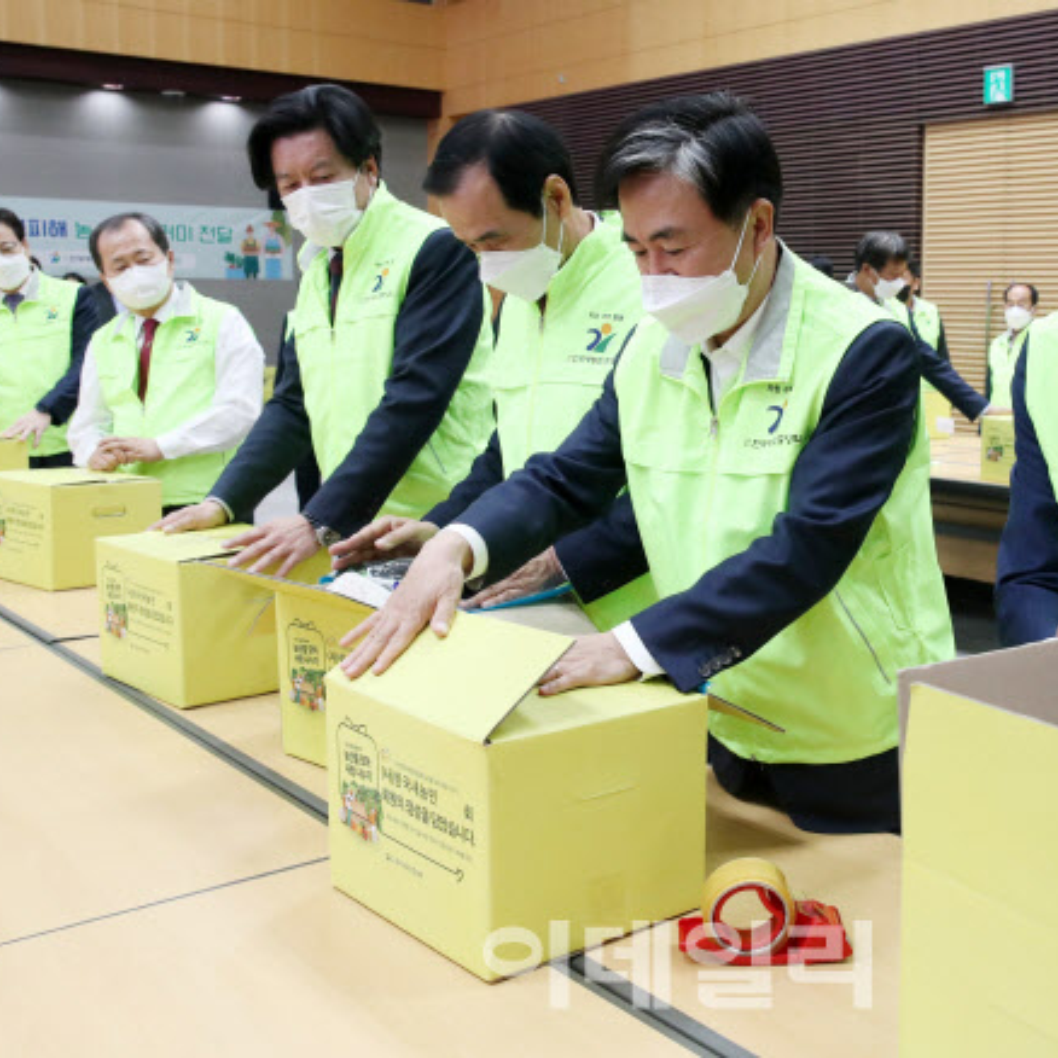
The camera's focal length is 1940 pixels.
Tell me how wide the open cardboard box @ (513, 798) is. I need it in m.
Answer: 0.3 m
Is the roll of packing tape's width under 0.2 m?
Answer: Yes
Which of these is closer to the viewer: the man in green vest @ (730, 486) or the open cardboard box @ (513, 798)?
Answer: The open cardboard box
